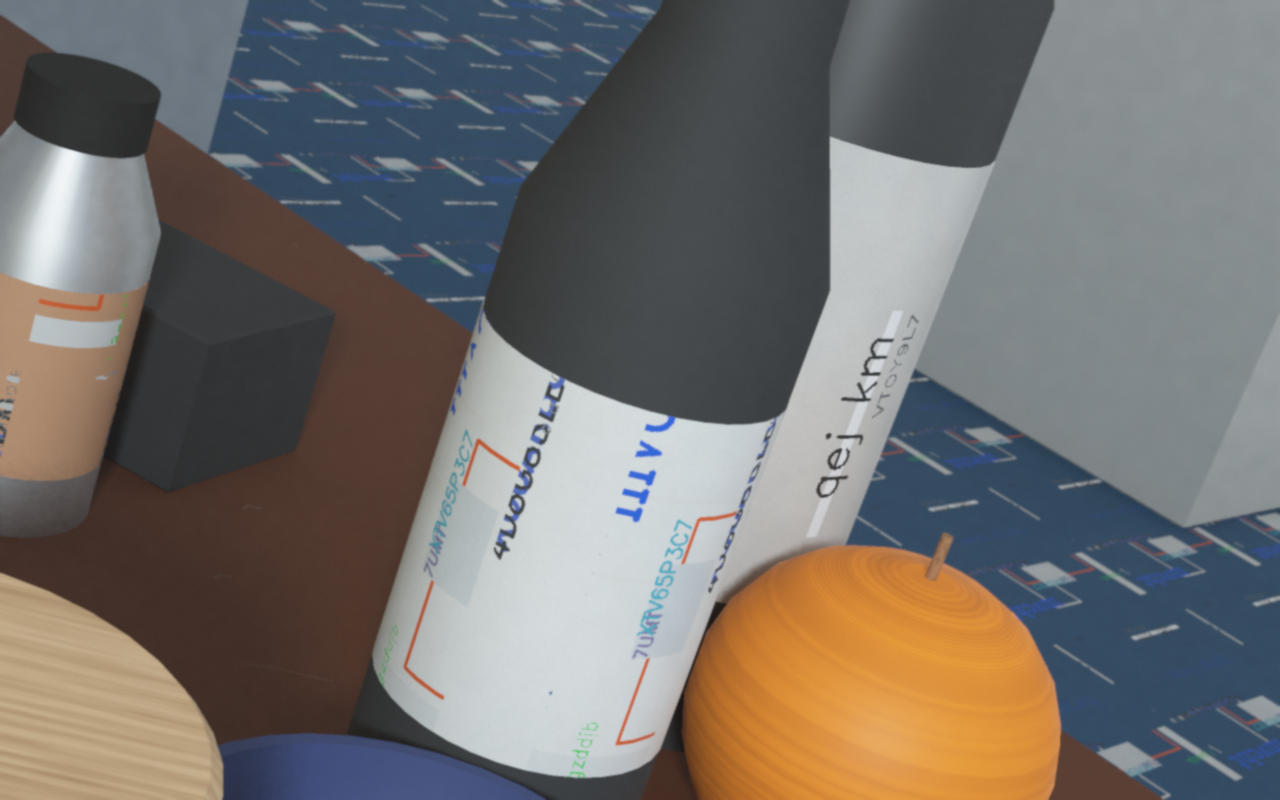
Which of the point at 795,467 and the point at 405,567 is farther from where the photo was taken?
the point at 795,467

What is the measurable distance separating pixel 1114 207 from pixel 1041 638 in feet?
2.764

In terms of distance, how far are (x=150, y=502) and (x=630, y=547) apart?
197 millimetres

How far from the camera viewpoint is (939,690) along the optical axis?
0.464m

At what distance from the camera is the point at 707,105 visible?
0.399 meters

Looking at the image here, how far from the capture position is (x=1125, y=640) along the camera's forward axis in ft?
9.559

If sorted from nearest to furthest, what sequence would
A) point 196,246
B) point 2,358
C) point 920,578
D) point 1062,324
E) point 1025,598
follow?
1. point 920,578
2. point 2,358
3. point 196,246
4. point 1025,598
5. point 1062,324

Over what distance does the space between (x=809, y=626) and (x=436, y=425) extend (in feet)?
0.746

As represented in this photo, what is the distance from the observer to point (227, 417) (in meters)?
0.589

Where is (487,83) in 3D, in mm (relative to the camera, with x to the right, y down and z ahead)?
(-294, -610, 4480)

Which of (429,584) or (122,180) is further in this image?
(122,180)

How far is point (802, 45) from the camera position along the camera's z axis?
400mm

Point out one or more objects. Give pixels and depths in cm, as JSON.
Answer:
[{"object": "bottle", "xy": [69, 279], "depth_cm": 51.3}]

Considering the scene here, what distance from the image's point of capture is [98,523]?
1.821 feet

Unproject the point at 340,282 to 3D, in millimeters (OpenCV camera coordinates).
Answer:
(-98, -38, 762)

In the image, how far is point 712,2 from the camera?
0.398 m

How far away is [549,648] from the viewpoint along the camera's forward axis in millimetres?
423

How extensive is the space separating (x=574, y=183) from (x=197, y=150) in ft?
1.516
